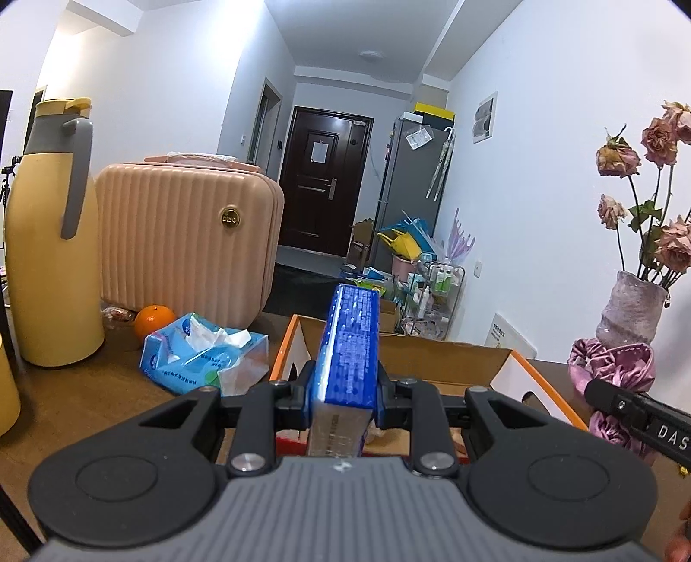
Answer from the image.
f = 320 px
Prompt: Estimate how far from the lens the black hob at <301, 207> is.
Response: not in the image

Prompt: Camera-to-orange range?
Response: 36.2 cm

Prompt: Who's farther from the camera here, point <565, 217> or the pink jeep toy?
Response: not in view

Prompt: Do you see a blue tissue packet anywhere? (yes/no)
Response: yes

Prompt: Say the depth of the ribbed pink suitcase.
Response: 39.9 cm

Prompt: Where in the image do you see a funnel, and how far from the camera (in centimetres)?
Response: not in the image

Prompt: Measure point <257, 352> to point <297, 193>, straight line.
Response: 450.9 cm

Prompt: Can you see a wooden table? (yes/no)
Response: yes

